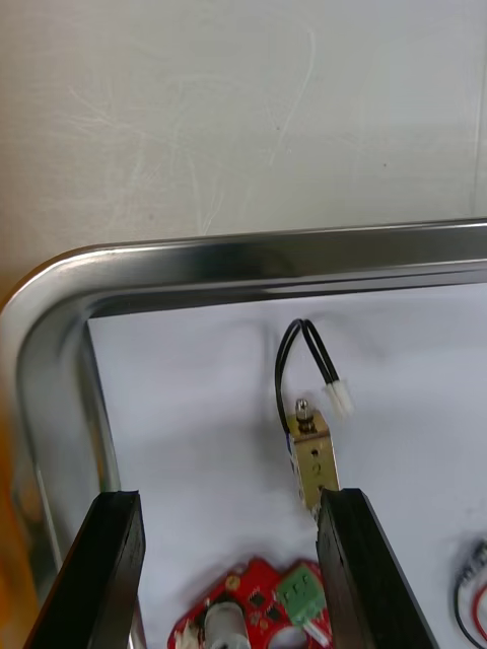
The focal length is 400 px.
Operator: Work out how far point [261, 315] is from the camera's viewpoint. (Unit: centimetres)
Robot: It's roughly 13.8 cm from the lens.
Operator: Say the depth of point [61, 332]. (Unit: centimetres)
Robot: About 11.7 cm.
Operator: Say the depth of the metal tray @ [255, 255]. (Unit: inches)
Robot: Close to 4.1 in.
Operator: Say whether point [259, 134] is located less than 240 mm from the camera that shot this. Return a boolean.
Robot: True
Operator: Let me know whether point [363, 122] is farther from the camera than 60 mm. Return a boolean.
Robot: True
